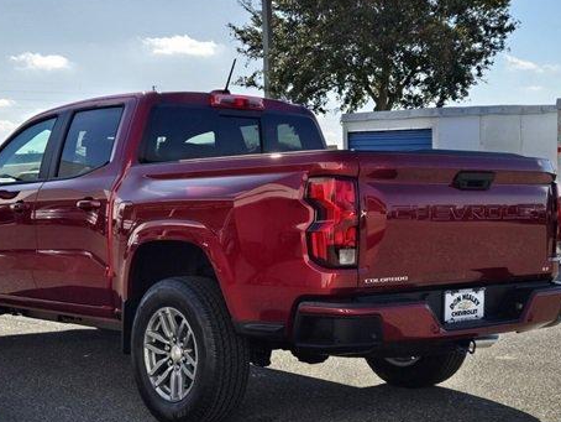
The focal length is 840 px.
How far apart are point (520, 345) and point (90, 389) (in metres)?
3.48

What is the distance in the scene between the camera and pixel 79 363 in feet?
20.7

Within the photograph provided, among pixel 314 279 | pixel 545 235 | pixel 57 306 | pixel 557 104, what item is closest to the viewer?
pixel 314 279

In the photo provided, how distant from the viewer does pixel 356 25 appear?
23.9 metres

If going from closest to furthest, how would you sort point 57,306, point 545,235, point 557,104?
1. point 545,235
2. point 57,306
3. point 557,104

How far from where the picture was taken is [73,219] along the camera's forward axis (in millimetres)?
5303

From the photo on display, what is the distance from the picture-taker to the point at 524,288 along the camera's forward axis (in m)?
4.54

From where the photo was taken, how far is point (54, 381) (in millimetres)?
5683

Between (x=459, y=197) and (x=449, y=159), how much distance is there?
0.20m

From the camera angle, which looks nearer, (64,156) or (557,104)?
(64,156)

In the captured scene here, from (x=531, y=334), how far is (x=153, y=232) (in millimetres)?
4028

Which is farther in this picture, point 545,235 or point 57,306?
point 57,306

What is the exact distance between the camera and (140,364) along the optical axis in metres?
4.74

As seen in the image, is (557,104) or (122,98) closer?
(122,98)

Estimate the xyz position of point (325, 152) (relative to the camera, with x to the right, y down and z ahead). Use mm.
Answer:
(207, -268, 3886)

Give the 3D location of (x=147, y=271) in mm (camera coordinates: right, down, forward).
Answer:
(-792, 361, 4958)

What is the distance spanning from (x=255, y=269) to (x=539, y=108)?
12177mm

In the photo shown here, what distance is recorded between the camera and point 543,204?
4704 millimetres

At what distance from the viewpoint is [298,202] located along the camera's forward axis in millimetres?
3916

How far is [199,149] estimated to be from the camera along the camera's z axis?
549cm

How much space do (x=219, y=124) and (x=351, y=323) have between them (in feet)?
7.37

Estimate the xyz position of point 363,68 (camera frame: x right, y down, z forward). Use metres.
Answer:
(2.48, -4.23, 25.18)

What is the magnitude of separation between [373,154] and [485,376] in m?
2.53
